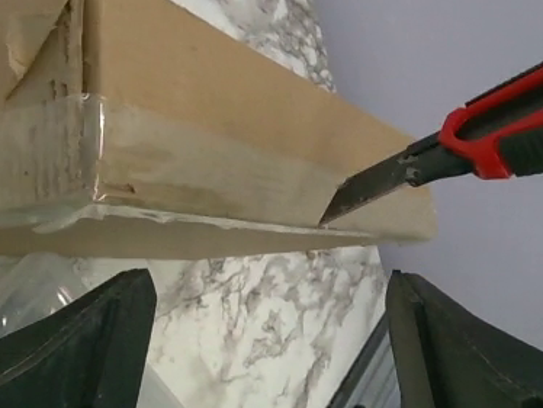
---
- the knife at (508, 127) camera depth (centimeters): 15
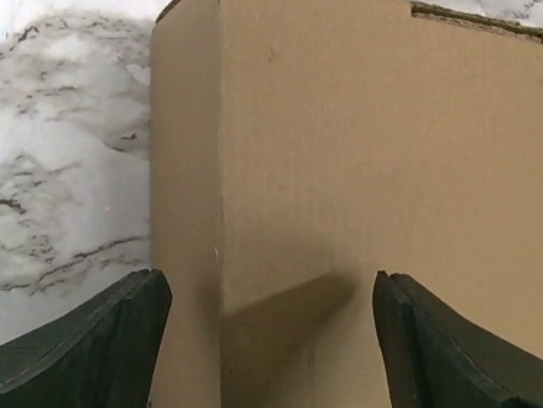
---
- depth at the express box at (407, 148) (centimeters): 17
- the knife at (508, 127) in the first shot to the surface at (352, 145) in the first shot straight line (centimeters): 11
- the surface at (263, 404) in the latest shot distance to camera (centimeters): 14
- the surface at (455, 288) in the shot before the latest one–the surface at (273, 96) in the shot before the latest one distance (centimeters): 62
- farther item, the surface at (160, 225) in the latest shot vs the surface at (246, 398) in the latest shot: surface at (160, 225) in the latest shot
